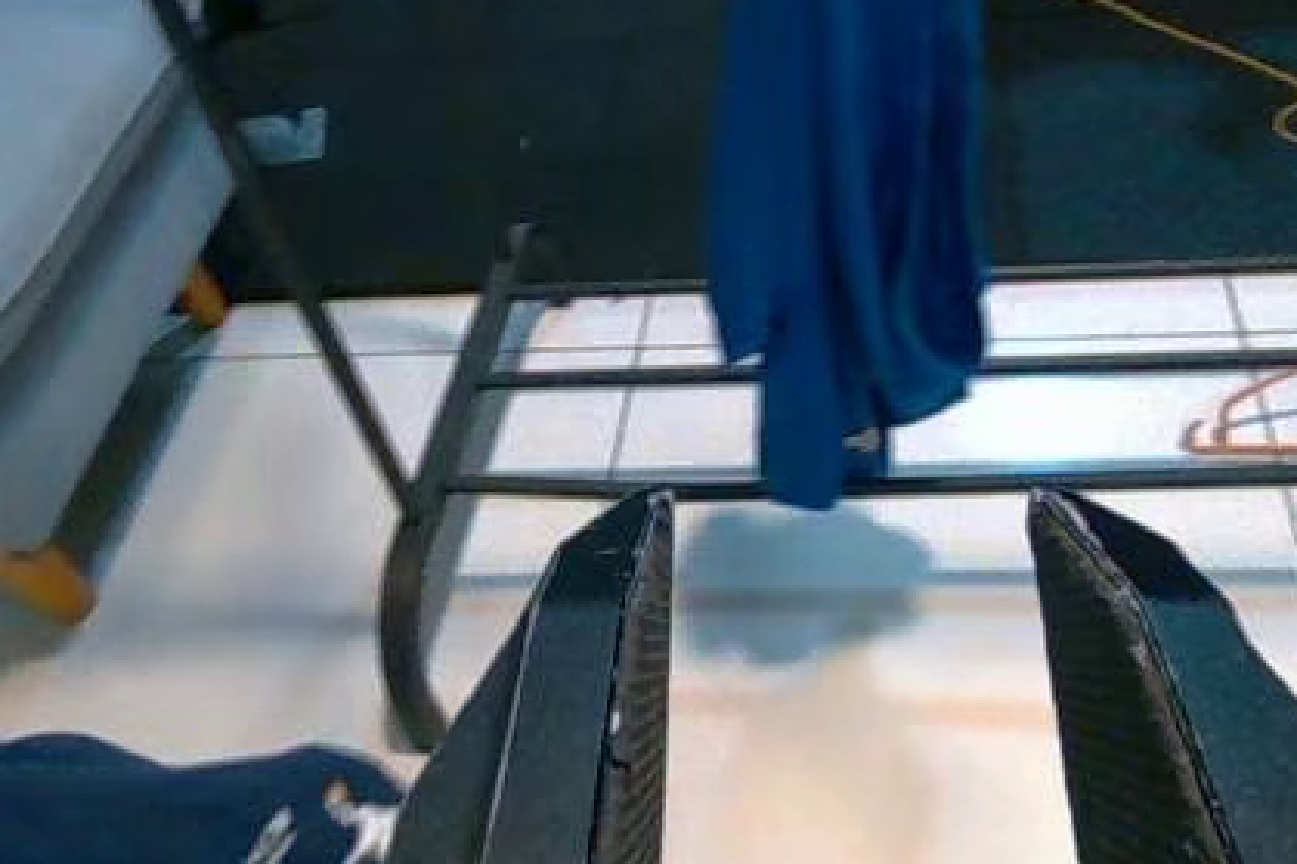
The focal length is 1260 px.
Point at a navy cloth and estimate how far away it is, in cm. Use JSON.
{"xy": [843, 224], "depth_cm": 64.5}
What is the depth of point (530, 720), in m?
0.08
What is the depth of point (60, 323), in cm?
92.1
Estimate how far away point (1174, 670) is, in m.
0.08
